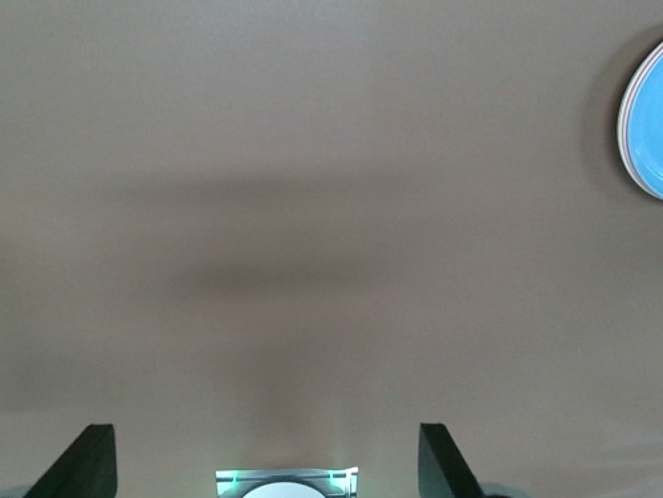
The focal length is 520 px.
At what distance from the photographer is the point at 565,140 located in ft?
1.90

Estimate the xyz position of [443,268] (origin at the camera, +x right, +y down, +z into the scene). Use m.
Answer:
(0.132, 0.023, 0.621)

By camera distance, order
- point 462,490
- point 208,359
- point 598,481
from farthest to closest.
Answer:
point 598,481 > point 208,359 > point 462,490

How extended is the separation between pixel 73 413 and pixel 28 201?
28.2cm

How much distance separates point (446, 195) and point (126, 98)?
36.1 centimetres

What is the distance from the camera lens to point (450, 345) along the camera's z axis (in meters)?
0.66

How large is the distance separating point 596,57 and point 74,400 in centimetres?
72.7

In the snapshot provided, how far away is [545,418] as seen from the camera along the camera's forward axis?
28.16 inches

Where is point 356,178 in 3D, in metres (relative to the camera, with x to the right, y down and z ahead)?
(0.026, -0.078, 0.570)

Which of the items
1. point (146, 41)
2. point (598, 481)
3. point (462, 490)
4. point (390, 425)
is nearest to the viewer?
point (462, 490)

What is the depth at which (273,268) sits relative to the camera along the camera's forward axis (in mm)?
599

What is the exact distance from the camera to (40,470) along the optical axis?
0.67 metres

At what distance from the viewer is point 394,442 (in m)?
0.70

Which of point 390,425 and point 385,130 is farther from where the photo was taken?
point 390,425

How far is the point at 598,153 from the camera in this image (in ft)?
1.93

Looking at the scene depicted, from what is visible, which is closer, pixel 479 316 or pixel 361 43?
pixel 361 43

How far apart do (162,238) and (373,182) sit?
246 millimetres

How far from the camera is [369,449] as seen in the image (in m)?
0.70

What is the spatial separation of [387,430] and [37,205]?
1.695 feet

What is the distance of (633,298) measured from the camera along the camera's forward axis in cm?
66.1

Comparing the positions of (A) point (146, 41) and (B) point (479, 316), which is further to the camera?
(B) point (479, 316)

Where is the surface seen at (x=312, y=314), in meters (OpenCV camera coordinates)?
(-0.024, 0.078, 0.624)
